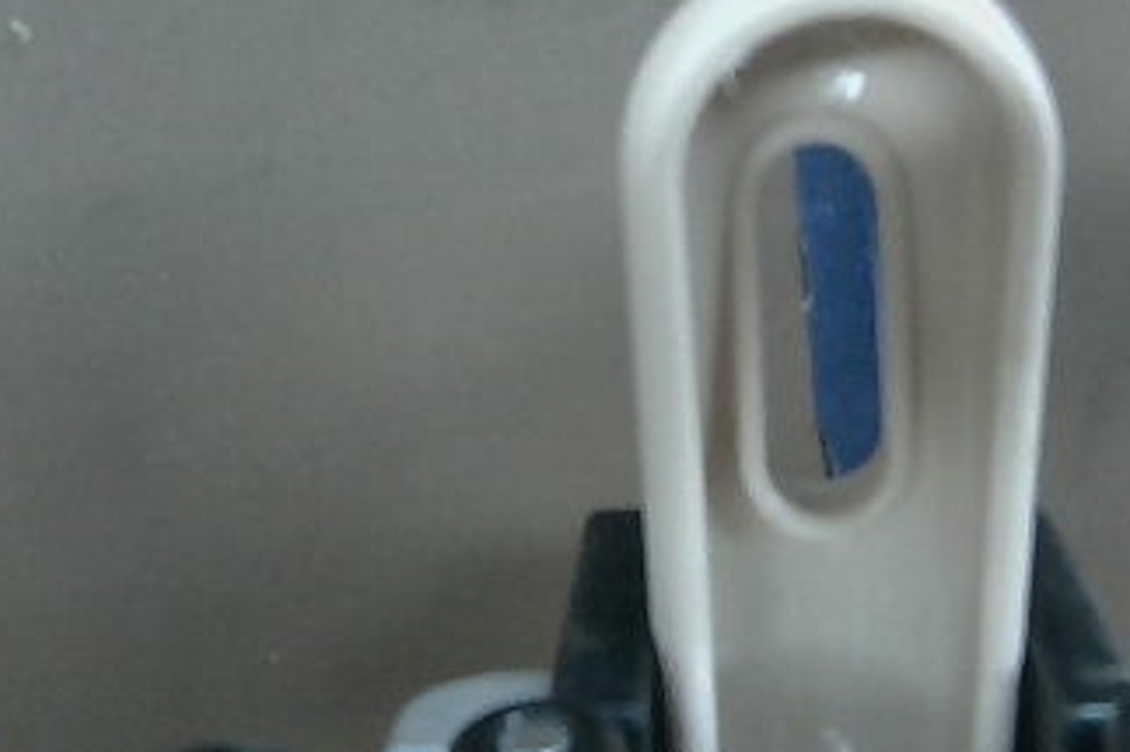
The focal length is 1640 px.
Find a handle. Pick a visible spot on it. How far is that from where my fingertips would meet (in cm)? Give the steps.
Where the fingertips would meet: pixel (824, 582), depth ≈ 15.9 cm
Handle: pixel (837, 624), depth ≈ 15.3 cm
Forward = object depth - fingertip depth = 15.3 - 15.9 = -0.6 cm
Right of the fingertips ≈ 0.1 cm
Down from the fingertips ≈ 0.3 cm
Distance = sqrt(forward^2 + right^2 + down^2) = sqrt((-0.6)^2 + 0.1^2 + 0.3^2) = 0.7 cm
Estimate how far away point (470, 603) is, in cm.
20.9
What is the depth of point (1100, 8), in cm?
20.5
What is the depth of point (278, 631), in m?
0.208
